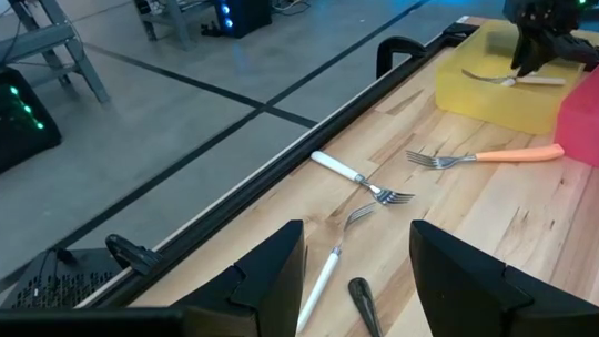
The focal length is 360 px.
Q: Lateral offset, tool tip to the white fork located at (323, 285)? In metres, please. Reply in plain English.
A: Roughly 0.012 m to the left.
Q: Compute the up-down displacement of the dark handle located at (367, 310) from the gripper's pointing axis in the gripper frame. In metres, please. Reply in plain English.
A: Shift 0.177 m down to line up.
Q: I need to line up with the dark handle located at (367, 310). How far sideways? In metres, please. Reply in plain English.
A: Something like 0.029 m to the right.
